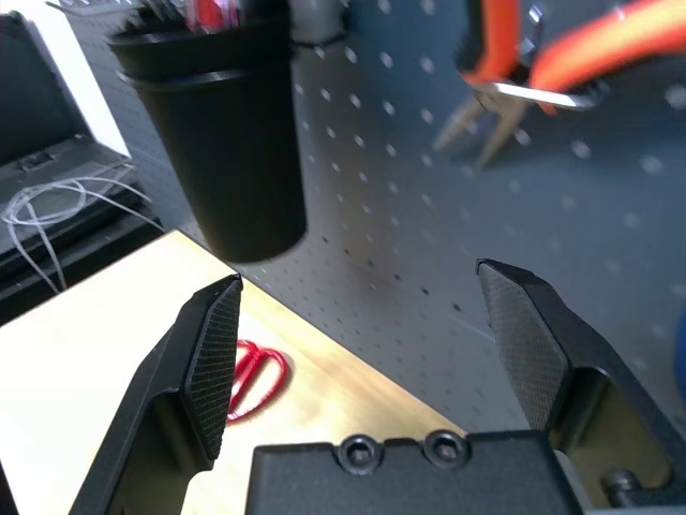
- point <294, 339> observed depth: 429 millimeters.
- point <563, 156> observed depth: 166 millimeters.
- point <417, 412> observed depth: 360 millimeters.
- point <358, 355> observed depth: 402 millimeters.
- point <289, 391> observed depth: 386 millimeters.
- point <576, 280> observed depth: 193 millimeters.
- d(point <358, 355>, point <576, 280>): 242 millimeters.
- point <586, 430> distance from viewpoint: 80 millimeters.
